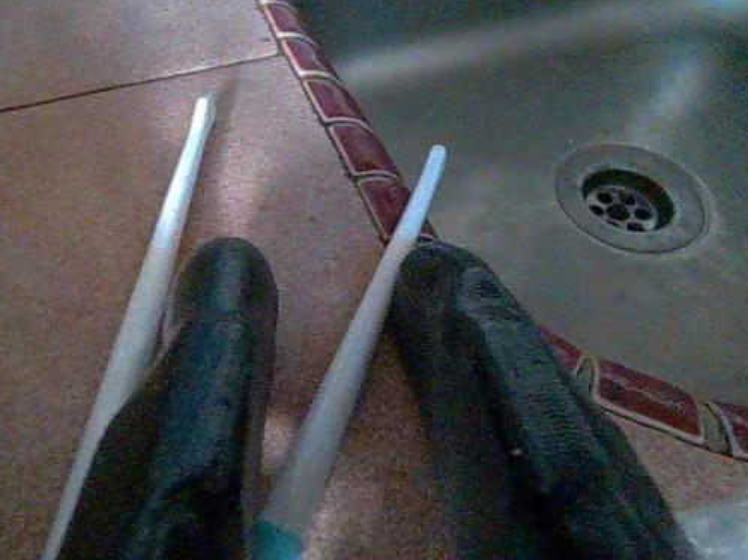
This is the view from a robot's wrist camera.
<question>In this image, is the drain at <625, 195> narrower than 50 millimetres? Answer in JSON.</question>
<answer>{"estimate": false}</answer>
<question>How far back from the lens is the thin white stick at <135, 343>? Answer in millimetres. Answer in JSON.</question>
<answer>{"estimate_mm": 107}</answer>
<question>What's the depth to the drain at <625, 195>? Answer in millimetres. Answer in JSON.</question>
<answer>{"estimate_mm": 345}</answer>
